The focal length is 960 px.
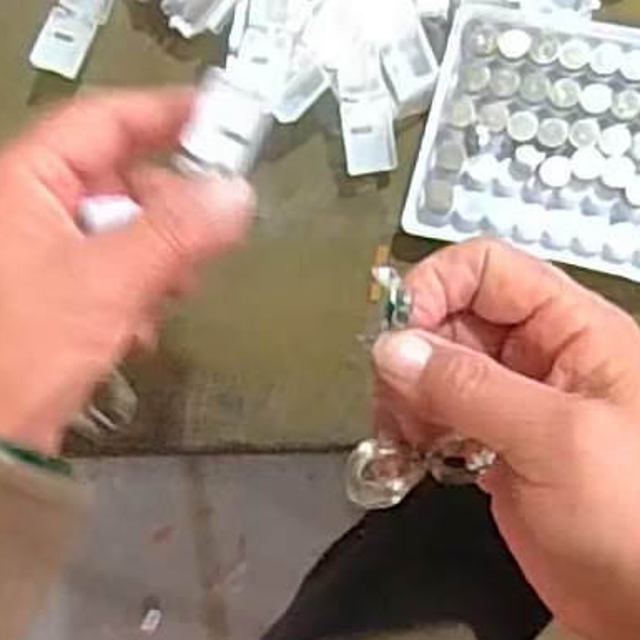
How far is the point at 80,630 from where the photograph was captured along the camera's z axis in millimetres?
1057

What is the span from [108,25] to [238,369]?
0.160 meters

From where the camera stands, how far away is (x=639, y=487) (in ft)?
0.809

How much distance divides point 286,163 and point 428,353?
0.158 metres

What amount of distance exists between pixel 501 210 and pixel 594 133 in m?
0.043

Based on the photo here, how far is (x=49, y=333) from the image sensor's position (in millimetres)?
263

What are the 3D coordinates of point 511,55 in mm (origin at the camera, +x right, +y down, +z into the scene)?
(73, -98, 391)

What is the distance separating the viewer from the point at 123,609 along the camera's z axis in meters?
1.061

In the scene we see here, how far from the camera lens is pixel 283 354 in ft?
1.270

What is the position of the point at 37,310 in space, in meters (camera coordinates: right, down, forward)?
(-0.076, -0.002, 0.262)

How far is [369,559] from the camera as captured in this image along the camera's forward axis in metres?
0.578

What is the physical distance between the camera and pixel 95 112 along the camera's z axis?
304 millimetres

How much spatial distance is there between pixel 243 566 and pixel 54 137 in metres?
0.827

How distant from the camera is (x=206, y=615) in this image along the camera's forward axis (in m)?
1.054

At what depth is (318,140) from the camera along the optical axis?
40.4 cm

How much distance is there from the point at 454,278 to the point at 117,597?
0.889 m

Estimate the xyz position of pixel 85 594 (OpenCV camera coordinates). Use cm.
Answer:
(-26.8, 31.3, 106.2)

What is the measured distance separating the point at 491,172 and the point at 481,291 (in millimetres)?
116
